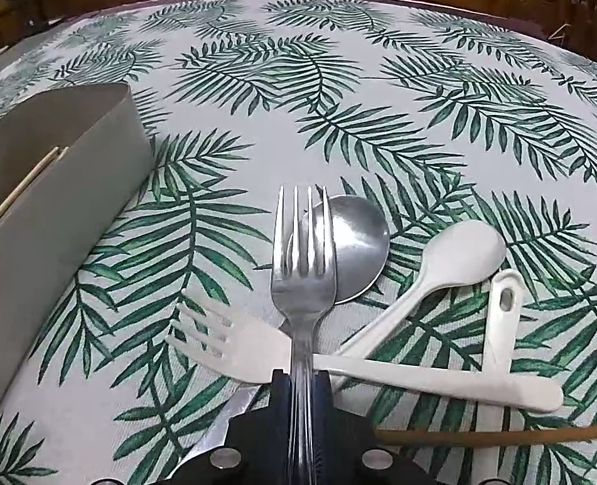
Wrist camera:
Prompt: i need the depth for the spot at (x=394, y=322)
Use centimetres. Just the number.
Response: 14.0

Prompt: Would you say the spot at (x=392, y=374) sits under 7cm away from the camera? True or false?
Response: False.

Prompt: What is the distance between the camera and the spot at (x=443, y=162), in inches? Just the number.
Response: 8.6

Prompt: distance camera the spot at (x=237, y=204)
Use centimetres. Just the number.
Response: 20.1

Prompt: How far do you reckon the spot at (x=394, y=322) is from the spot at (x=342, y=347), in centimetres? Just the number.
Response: 2.2

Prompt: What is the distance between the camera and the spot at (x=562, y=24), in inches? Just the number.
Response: 29.6

